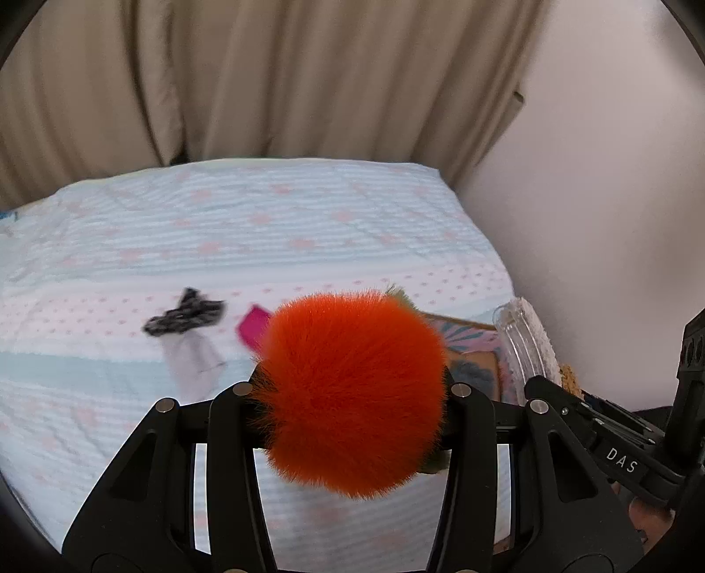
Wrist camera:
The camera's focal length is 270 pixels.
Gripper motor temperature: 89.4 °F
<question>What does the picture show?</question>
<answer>A black gripper holds a fluffy orange ball above a pale blue and white patterned bedspread with a few small items on it, with beige curtains behind.</answer>
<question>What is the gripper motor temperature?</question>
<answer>89.4 °F</answer>
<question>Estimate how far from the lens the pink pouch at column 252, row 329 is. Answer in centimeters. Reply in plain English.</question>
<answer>Looks like 40.9cm.</answer>
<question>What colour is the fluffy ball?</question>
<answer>Bright orange.</answer>
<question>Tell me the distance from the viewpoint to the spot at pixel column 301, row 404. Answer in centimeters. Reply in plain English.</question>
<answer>Close to 6.5cm.</answer>
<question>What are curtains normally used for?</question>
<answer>They are used to cover a window and block light or give privacy.</answer>
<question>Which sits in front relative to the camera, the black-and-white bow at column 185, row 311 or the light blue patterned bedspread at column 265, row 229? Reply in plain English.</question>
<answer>The black-and-white bow is closer.</answer>
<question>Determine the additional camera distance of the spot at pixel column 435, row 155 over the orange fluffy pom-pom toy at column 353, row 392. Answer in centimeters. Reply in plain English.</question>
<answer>That's about 82.3cm.</answer>
